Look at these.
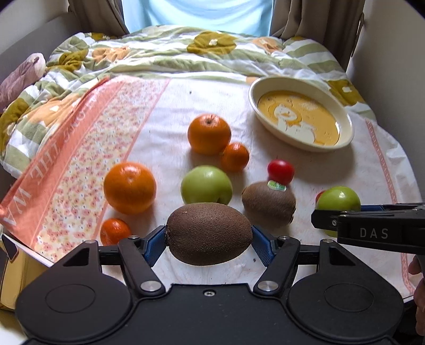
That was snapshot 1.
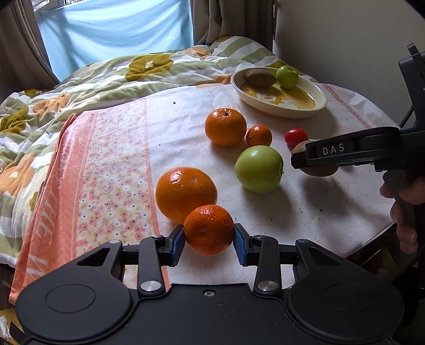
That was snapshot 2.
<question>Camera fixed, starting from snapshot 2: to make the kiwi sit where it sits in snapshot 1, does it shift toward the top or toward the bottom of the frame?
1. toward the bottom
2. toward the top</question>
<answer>1. toward the bottom</answer>
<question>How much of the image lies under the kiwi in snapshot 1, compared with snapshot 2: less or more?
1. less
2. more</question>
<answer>1. less</answer>
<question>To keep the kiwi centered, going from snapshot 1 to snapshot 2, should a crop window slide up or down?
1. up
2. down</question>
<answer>1. up</answer>
